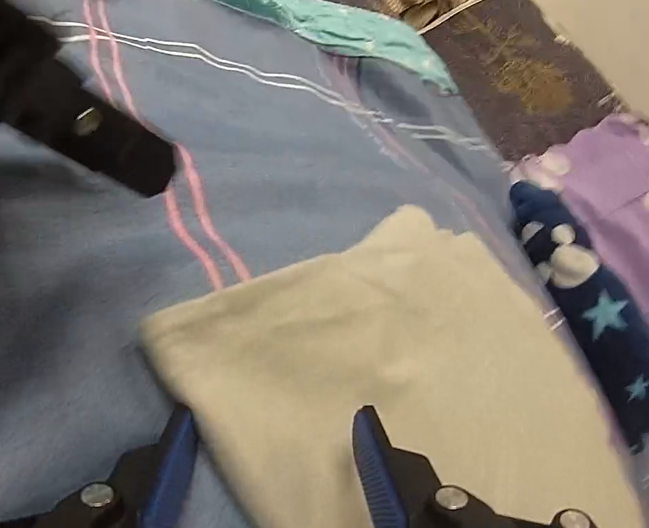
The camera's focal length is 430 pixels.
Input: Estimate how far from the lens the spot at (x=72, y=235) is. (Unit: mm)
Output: 128
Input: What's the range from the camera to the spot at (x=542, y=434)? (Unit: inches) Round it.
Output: 8
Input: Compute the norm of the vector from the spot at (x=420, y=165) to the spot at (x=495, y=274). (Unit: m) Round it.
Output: 0.20
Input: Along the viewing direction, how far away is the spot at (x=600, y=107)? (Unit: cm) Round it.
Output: 97
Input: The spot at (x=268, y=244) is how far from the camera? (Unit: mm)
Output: 187
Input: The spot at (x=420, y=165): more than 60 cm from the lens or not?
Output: nope
